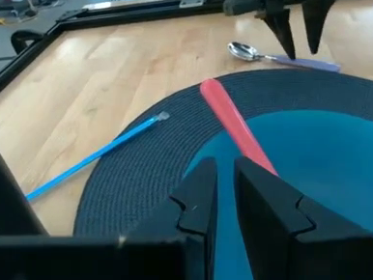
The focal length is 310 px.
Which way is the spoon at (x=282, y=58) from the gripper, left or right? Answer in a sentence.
Relative to the end effector, the spoon at (x=282, y=58) falls on the right.
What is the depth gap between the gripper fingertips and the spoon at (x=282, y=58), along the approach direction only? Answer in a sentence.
The approach depth from the fingertips to the spoon at (x=282, y=58) is about 35.6 cm.
